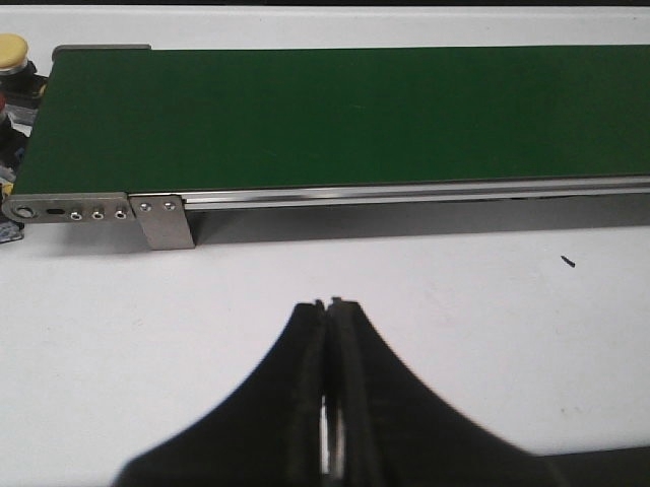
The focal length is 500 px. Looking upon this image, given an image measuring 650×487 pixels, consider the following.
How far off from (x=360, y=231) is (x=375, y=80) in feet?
0.413

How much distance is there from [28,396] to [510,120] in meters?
0.395

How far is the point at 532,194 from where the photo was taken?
0.372 m

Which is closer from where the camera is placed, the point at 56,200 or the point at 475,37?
the point at 56,200

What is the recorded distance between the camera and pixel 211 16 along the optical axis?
22.02 inches

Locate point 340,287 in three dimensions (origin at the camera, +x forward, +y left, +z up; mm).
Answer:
(382, -11, -51)

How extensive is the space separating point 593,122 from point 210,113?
0.986 ft

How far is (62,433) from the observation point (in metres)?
0.314

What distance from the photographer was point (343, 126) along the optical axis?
382 mm

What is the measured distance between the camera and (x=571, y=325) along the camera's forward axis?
375 mm

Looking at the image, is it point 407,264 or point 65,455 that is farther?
point 407,264

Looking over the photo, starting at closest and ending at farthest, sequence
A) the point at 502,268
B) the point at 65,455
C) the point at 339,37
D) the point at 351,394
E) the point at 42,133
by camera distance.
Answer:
the point at 351,394, the point at 65,455, the point at 42,133, the point at 502,268, the point at 339,37

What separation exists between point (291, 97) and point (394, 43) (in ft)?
0.703

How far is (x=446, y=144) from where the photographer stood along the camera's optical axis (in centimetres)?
37.7

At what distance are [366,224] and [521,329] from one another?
5.61 inches

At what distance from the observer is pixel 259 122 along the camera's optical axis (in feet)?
1.245

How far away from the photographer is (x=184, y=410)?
0.326 metres

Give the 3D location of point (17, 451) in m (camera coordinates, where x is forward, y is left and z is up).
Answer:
(0.306, 0.189, -0.142)

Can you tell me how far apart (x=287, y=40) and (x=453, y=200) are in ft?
0.940

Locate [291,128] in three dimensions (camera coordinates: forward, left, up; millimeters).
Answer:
(378, 26, 70)

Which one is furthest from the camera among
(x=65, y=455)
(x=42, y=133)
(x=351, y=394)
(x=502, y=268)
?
(x=502, y=268)

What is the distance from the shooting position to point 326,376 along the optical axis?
0.106 m

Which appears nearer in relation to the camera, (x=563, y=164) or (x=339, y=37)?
(x=563, y=164)
